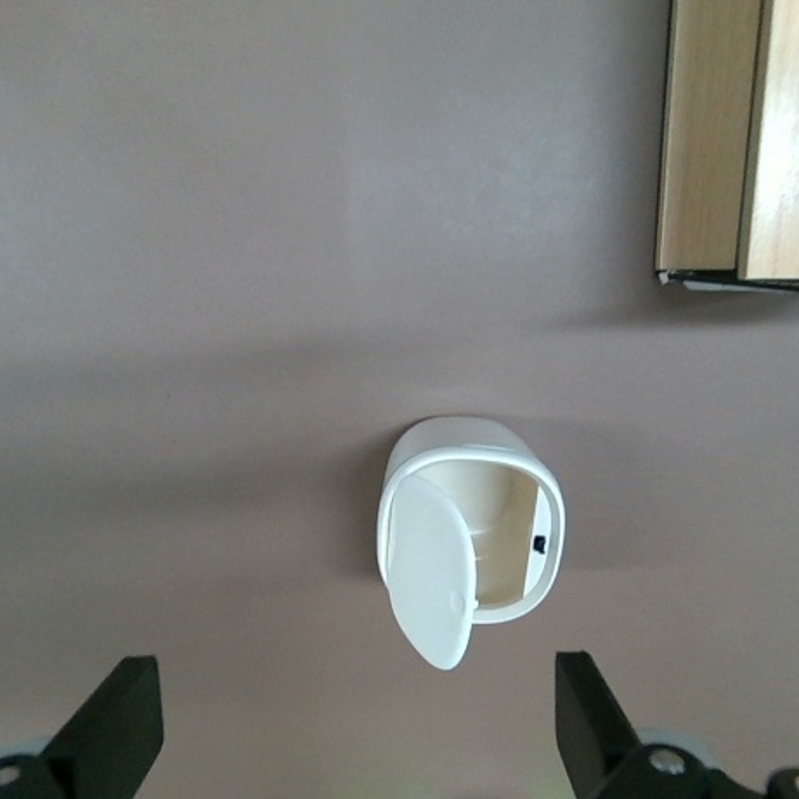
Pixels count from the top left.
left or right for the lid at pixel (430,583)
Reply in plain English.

To grasp the lid at pixel (430,583), the jaws have to slide right.

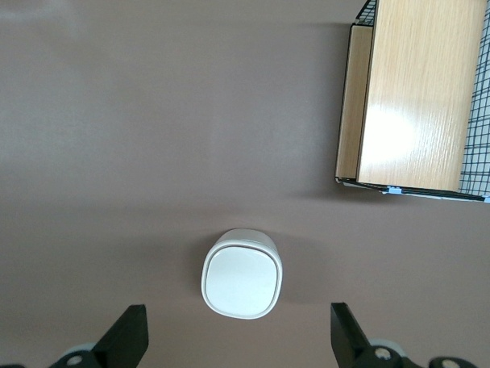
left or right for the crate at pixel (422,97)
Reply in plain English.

To grasp the crate, the jaws have to slide right.

